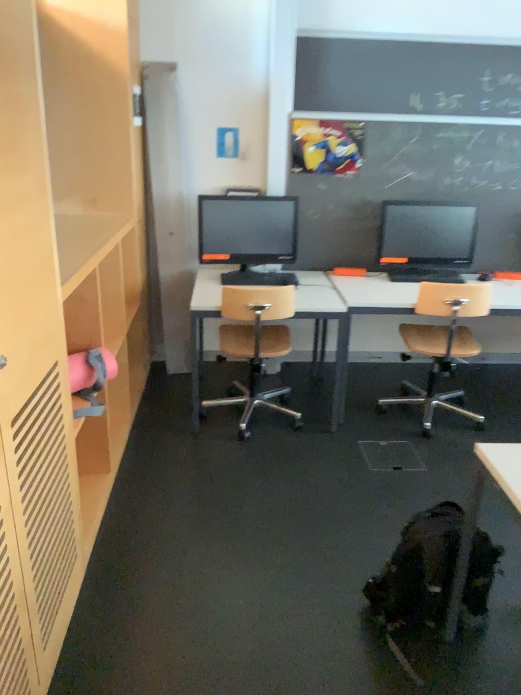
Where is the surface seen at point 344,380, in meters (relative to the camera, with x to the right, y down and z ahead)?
(0.56, 0.26, 3.82)

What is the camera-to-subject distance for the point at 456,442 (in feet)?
10.4

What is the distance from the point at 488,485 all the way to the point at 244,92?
8.98 ft

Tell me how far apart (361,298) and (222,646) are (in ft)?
6.27

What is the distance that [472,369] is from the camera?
396 centimetres

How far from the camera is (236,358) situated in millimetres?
3236

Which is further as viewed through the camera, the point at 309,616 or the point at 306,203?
the point at 306,203

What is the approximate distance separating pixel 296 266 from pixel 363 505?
164 centimetres

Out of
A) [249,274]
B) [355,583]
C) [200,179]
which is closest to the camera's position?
[355,583]

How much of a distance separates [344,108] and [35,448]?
279 centimetres

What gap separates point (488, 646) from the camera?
6.25 ft

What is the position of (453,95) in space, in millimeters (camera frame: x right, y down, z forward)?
(1176, -1486, 3520)

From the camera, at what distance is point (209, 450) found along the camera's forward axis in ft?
9.90

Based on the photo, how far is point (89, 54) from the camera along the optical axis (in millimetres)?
3002

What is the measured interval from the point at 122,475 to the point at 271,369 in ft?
4.91

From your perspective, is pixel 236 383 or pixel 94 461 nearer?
pixel 94 461

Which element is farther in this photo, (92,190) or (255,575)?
(92,190)

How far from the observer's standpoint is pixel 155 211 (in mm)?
3764

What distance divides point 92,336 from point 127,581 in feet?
3.52

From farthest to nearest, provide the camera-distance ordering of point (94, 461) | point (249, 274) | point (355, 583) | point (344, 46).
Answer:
point (344, 46) → point (249, 274) → point (94, 461) → point (355, 583)

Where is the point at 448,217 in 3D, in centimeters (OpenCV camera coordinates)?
(112, -73, 346)

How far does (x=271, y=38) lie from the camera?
3.28 meters

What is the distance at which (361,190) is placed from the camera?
3.58m
